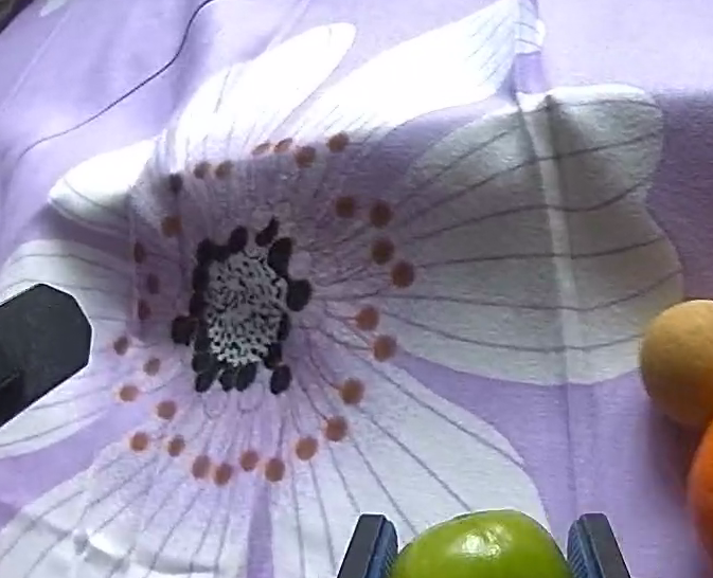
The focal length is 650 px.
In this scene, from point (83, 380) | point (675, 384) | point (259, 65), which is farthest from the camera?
point (259, 65)

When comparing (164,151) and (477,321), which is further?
(164,151)

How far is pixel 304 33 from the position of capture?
0.250 m

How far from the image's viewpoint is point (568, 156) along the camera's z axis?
14.7 cm

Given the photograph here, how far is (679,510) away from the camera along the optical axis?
118 mm

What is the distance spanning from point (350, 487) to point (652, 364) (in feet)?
0.252

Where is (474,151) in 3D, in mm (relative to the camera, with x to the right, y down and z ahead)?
(28, -34, 157)

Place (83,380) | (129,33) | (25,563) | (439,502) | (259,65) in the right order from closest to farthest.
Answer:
(439,502) < (25,563) < (83,380) < (259,65) < (129,33)

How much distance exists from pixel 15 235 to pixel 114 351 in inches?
2.76

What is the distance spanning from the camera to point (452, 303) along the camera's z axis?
161mm

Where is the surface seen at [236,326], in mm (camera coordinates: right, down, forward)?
(-35, 10, 189)

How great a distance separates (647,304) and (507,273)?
0.034 metres

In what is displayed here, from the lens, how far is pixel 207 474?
172mm

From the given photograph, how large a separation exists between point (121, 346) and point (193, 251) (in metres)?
0.041

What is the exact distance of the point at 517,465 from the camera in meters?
0.139

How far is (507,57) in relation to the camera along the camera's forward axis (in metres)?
0.175

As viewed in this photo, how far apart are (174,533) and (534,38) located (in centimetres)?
17.0

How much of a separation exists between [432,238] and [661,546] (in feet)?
0.299

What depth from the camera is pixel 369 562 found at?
0.329ft

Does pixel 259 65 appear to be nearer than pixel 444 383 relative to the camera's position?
No

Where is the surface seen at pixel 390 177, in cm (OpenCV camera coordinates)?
(0.8, -2.9, 16.7)

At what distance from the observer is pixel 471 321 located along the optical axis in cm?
15.7

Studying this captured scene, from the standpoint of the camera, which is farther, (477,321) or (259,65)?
(259,65)
